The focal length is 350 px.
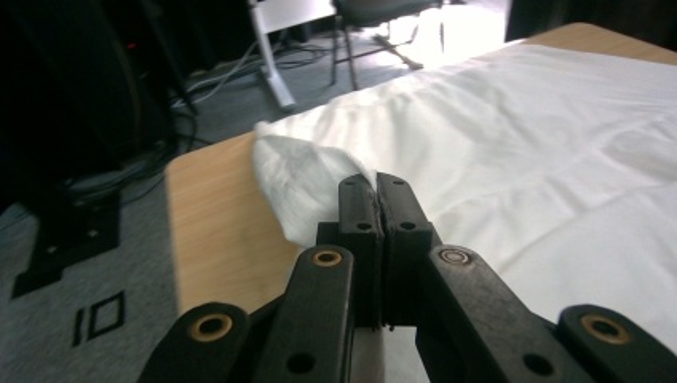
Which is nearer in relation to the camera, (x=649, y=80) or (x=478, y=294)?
(x=478, y=294)

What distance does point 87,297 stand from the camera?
42.77 inches

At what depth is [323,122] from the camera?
51.5 centimetres

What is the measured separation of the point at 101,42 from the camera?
1.12 meters

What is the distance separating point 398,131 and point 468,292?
0.43m

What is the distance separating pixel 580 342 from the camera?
2.10 inches

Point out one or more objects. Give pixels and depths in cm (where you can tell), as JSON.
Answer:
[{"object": "cloth", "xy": [304, 174]}, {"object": "table", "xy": [208, 232], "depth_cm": 41.1}]

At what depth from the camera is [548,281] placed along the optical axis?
0.31 meters

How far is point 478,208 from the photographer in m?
0.37

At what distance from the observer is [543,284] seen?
0.31m

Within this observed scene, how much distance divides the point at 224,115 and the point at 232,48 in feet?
1.63

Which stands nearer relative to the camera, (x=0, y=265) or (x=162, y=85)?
(x=0, y=265)

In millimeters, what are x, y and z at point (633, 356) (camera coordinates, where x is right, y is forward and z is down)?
(43, 50, 24)

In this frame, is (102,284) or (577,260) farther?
(102,284)

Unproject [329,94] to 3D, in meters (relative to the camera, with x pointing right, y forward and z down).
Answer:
(-0.046, 1.748, -0.489)

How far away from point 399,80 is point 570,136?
0.26m

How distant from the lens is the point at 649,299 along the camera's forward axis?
292 mm

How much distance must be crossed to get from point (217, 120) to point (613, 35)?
61.47 inches
